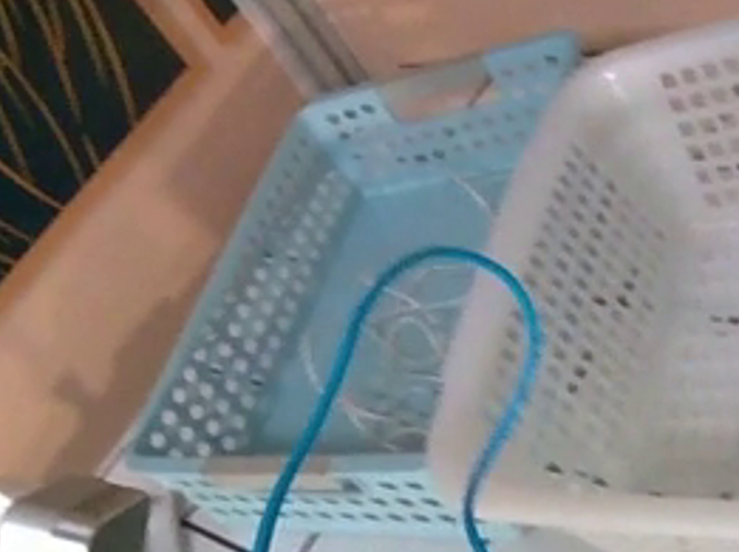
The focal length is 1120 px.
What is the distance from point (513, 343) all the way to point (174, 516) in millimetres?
269

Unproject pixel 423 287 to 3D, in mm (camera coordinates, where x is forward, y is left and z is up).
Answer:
(686, -31, -6)

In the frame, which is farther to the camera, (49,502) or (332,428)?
(332,428)

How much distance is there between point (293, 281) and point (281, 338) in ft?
0.14

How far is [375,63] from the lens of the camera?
0.91m

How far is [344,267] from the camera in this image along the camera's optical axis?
746mm

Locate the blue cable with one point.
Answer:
(332, 372)

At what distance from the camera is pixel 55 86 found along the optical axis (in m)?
0.78

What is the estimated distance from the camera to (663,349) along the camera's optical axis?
557 millimetres

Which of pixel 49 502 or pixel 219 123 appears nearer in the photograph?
pixel 49 502

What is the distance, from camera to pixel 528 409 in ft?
1.60

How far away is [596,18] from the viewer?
73.2 cm

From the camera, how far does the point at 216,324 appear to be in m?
0.67

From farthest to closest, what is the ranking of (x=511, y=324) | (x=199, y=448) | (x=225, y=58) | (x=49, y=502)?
(x=225, y=58)
(x=199, y=448)
(x=511, y=324)
(x=49, y=502)

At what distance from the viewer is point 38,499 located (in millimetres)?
270

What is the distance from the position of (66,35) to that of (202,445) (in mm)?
330

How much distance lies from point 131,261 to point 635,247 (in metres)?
0.41

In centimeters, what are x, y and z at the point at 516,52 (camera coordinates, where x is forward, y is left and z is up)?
(65.7, -8.5, 13.1)
